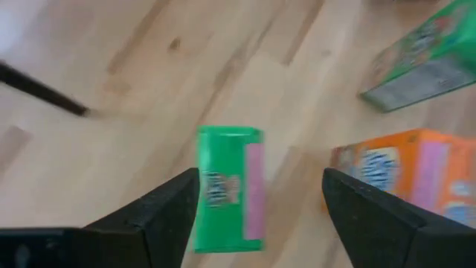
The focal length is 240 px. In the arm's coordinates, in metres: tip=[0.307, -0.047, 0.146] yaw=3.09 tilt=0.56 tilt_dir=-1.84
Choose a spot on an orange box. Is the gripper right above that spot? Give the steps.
Orange box: at (415, 163)
Spot straight below the gripper: (250, 179)
Error right in the image: about 0.114 m
Error up in the image: about 0.010 m
Image right, in the arm's axes = (cos(yaw), sin(yaw)) = (cos(3.09), sin(3.09)) = (-0.999, 0.052)
Image up, in the arm's axes = (-sin(yaw), cos(yaw)) = (-0.052, -0.999)
Move = error right * image right + error up * image up = 0.114 * (-0.999, 0.052) + 0.010 * (-0.052, -0.999) = (-0.114, -0.004) m
Goal = tip + move = (0.307, -0.047) + (-0.114, -0.004) = (0.193, -0.051) m
Length of the move = sqrt((-0.114)^2 + (-0.004)^2) = 0.114 m
Lined up (within 0.02 m)? 0.114 >= 0.02, so no
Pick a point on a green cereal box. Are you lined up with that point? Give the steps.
Green cereal box: at (424, 67)
Spot straight below the gripper: (250, 179)
Error right in the image: about 0.158 m
Error up in the image: about 0.095 m
Image right, in the arm's axes = (cos(yaw), sin(yaw)) = (cos(3.09), sin(3.09)) = (-0.999, 0.052)
Image up, in the arm's axes = (-sin(yaw), cos(yaw)) = (-0.052, -0.999)
Move = error right * image right + error up * image up = 0.158 * (-0.999, 0.052) + 0.095 * (-0.052, -0.999) = (-0.163, -0.087) m
Goal = tip + move = (0.307, -0.047) + (-0.163, -0.087) = (0.144, -0.134) m
Length of the move = sqrt((-0.163)^2 + (-0.087)^2) = 0.185 m
Lined up (within 0.02 m)? 0.185 >= 0.02, so no
